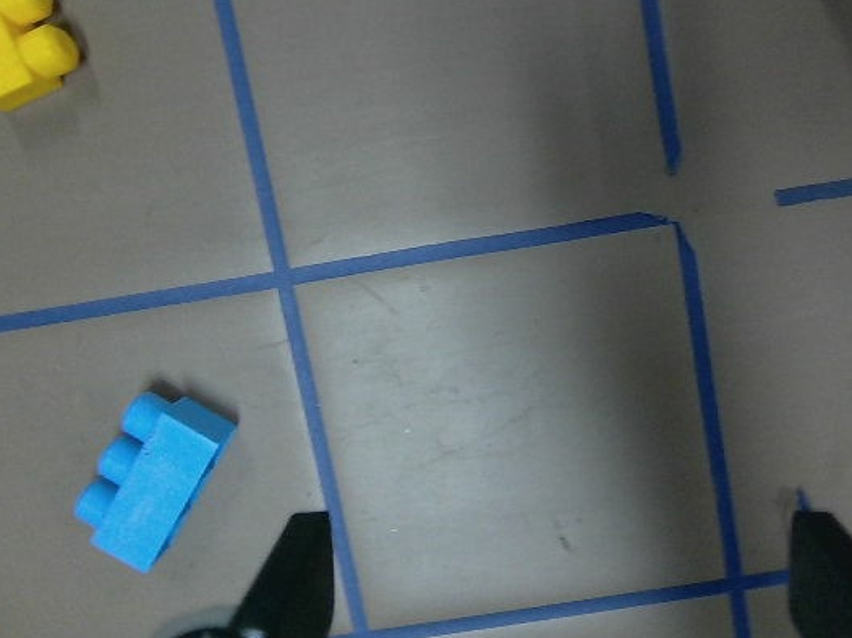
Prompt: Along whichever side is longest, how long is the blue block? (Unit: centimeters) Round it. Tell me briefly.
Response: It comes to about 10 cm.

Prompt: Let's figure out how wide the blue block is. (Unit: centimeters) Round it. Tell me briefly.
Response: Somewhere near 6 cm.

